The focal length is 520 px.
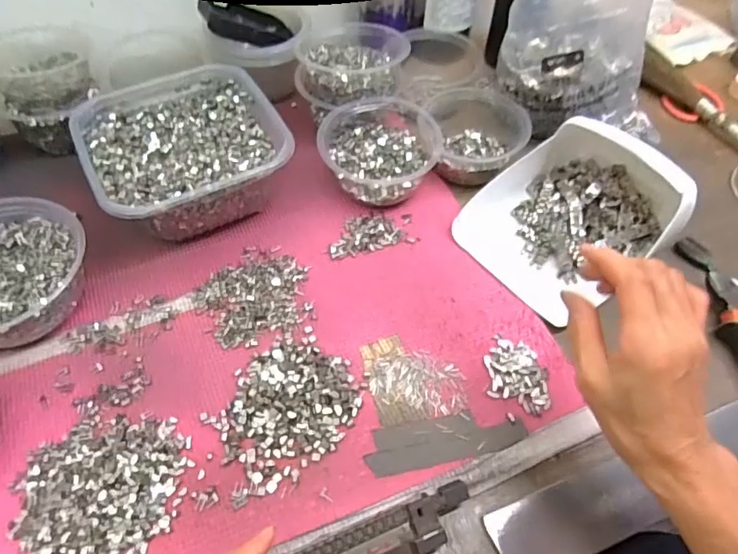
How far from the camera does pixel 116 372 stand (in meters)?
0.417

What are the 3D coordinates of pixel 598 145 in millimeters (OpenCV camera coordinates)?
(235, -135, 533)

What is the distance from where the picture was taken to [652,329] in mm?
287

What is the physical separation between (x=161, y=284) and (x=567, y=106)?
445mm

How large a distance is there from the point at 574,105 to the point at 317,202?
0.288m

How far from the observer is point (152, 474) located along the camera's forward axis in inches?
14.47

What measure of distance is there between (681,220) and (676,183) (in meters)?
0.032

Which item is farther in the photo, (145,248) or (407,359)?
(145,248)

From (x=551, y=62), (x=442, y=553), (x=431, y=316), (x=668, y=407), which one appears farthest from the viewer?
(x=551, y=62)

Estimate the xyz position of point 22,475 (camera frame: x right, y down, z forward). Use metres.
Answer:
(-0.248, 0.142, 0.371)

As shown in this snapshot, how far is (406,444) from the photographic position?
1.277 ft

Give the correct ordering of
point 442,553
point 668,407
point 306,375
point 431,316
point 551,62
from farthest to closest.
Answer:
point 551,62
point 431,316
point 306,375
point 442,553
point 668,407

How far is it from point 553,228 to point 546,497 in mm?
241

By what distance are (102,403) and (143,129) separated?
26.8cm

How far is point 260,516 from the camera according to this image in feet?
1.176

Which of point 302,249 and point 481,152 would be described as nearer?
point 302,249

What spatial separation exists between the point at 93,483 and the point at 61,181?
1.110 ft

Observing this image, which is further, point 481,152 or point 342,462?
point 481,152

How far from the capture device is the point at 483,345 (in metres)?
0.437

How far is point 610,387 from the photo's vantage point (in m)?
0.301

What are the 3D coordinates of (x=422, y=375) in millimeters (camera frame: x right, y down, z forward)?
(43, 79, 420)

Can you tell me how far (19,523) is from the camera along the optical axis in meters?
0.349

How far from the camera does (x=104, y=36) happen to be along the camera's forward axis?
54.6 centimetres
